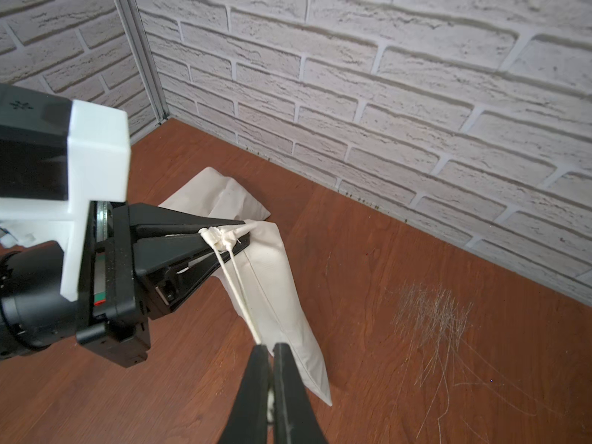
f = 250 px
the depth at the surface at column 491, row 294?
I'd say 52.9 cm.
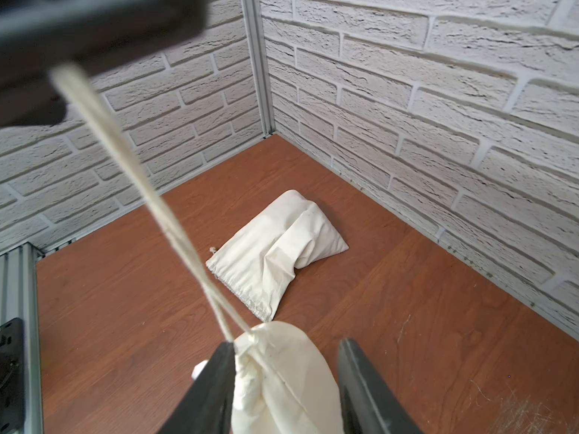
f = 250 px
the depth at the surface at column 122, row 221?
I'd say 64.8 cm.
